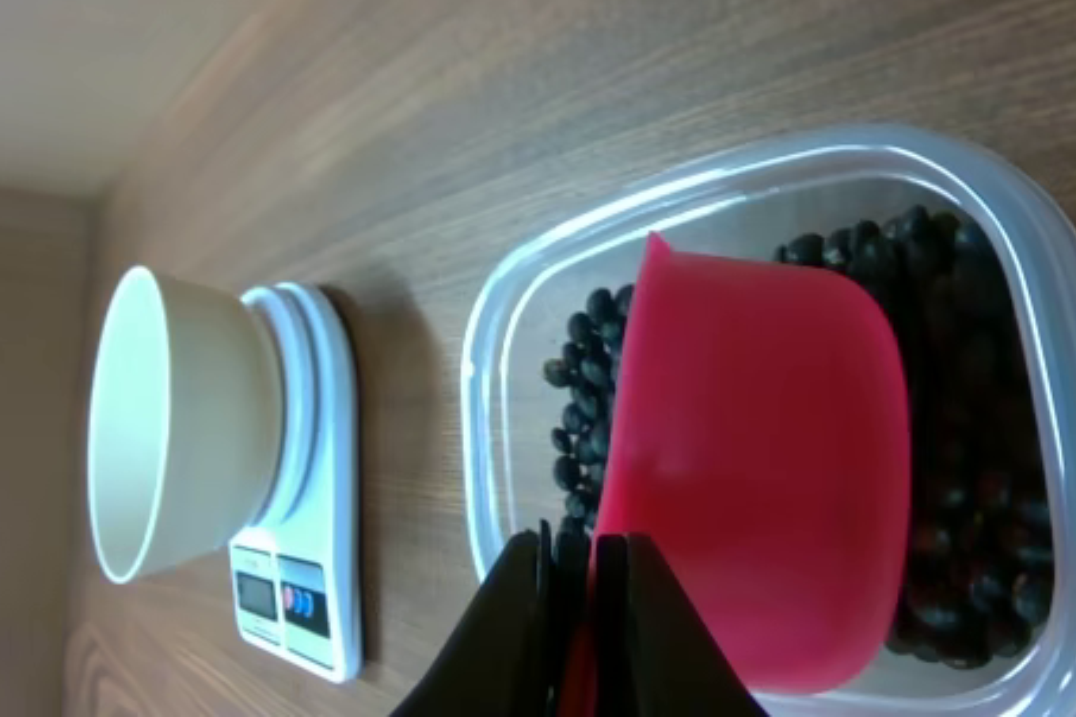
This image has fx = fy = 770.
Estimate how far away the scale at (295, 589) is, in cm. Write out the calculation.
Physical span ~ 21.5 cm
Opposite edges: (290, 283), (295, 663)
Apparent span = sqrt((295 - 290)**2 + (663 - 283)**2) = 380 px
Depth = focal length * physical span / apparent span = 770 * 21.5 / 380 = 43.6 cm
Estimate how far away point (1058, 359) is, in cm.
11.6
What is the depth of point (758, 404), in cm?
12.7
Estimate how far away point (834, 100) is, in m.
0.227
